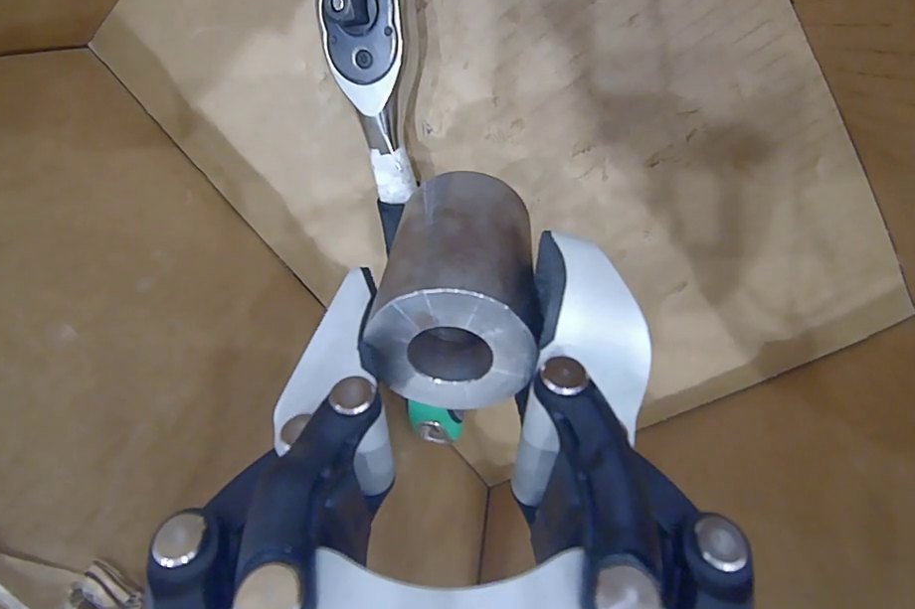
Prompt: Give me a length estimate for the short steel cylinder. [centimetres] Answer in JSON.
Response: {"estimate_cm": 5.8}

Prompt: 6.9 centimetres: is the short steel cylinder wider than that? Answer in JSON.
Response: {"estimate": false}

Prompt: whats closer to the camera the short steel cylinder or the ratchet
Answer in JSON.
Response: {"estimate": "short steel cylinder"}

